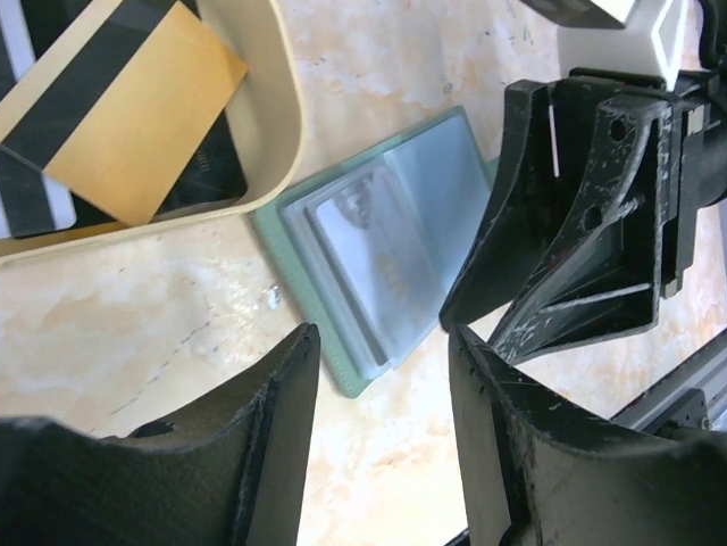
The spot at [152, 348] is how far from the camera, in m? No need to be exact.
0.20 meters

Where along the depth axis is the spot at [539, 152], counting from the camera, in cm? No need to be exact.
22 centimeters

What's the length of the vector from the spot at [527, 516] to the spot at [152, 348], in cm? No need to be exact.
17 centimeters

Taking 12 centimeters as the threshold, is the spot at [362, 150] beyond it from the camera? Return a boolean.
true

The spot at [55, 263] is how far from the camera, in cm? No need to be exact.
18 centimeters

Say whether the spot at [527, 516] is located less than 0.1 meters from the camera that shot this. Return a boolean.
true

